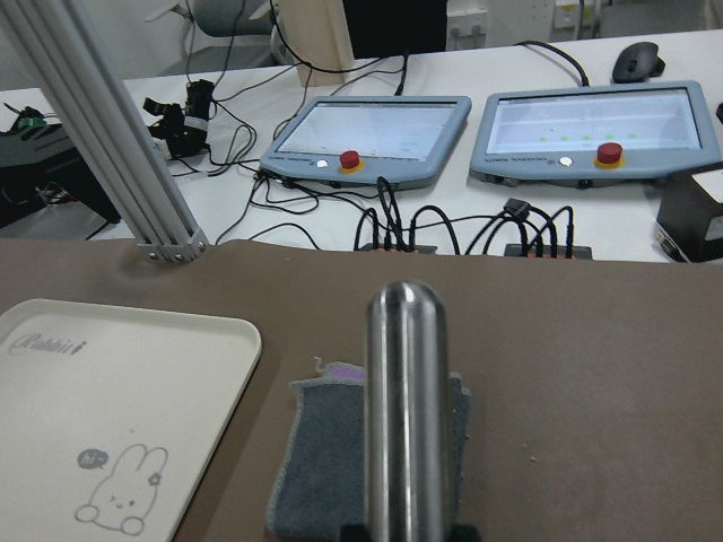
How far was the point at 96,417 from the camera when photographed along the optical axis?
0.44 m

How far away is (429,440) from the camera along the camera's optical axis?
0.10 meters

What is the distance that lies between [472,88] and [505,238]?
40.0cm

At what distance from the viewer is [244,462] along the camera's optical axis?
1.261 feet

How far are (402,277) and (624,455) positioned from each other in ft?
0.75

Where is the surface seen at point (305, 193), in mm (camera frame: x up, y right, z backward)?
(115, -87, -793)

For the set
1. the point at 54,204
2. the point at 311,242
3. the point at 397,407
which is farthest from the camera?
the point at 54,204

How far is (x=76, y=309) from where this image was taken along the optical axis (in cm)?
53.4

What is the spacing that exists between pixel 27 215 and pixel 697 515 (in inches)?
40.20

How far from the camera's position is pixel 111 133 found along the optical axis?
1.498 feet

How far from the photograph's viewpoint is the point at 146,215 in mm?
523

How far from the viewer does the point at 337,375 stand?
40.7cm

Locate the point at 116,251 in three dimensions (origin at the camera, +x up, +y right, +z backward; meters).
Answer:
(0.021, -0.281, -0.596)

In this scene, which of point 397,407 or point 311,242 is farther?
point 311,242

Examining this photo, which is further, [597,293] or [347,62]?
[347,62]

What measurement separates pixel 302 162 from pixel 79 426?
49.3 cm

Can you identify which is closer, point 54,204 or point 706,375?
point 706,375

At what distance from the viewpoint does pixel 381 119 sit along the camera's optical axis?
84.7 centimetres

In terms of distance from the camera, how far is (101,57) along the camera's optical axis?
422 millimetres

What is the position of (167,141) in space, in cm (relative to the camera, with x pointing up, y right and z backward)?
(22.7, -34.7, -93.0)

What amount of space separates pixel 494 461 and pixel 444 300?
5.82 inches

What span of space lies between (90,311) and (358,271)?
0.901 feet

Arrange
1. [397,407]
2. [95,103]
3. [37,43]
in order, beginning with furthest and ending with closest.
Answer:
1. [95,103]
2. [37,43]
3. [397,407]
